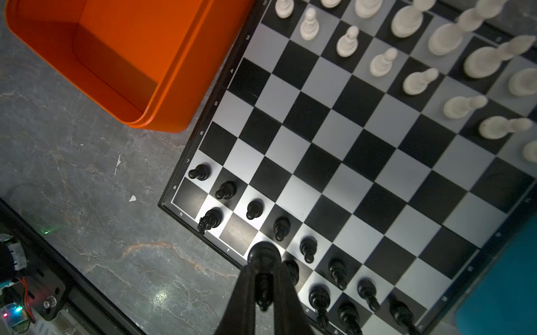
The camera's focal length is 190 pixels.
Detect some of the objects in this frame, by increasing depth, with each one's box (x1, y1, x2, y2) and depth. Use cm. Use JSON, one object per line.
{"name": "white chess piece", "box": [391, 0, 436, 38], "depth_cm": 14.3}
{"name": "white chess piece", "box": [444, 95, 488, 119], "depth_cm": 14.3}
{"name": "white chess piece", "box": [403, 68, 439, 95], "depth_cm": 14.7}
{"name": "white chess piece", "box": [370, 47, 398, 76], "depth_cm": 15.0}
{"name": "white chess piece", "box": [336, 26, 359, 57], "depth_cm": 15.3}
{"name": "chess board", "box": [159, 0, 537, 335], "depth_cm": 16.7}
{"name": "orange plastic bin", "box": [5, 0, 253, 132], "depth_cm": 21.3}

